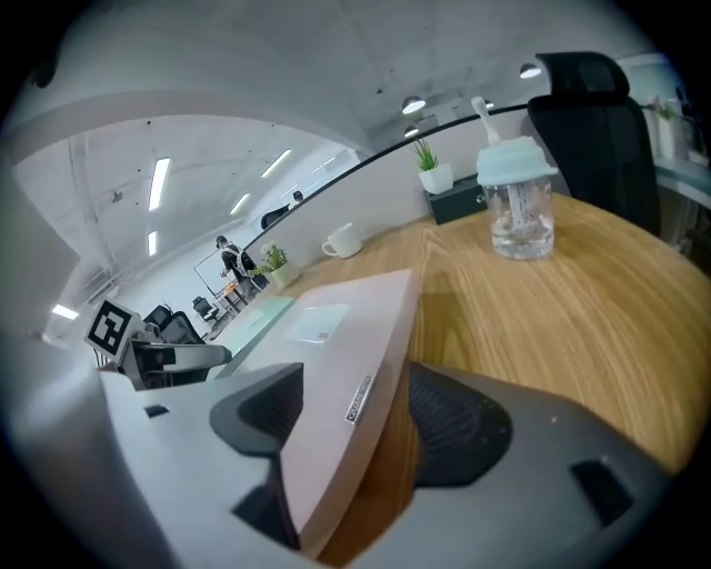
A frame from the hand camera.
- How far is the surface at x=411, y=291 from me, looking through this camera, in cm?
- 19.3 centimetres
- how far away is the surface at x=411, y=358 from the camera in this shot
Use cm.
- 15.4 centimetres
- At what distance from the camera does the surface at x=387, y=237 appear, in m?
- 0.516 metres
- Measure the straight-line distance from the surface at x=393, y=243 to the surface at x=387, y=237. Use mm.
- 87 millimetres
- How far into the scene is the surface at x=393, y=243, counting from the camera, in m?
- 0.438 metres
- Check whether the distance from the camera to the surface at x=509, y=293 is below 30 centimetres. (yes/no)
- Yes
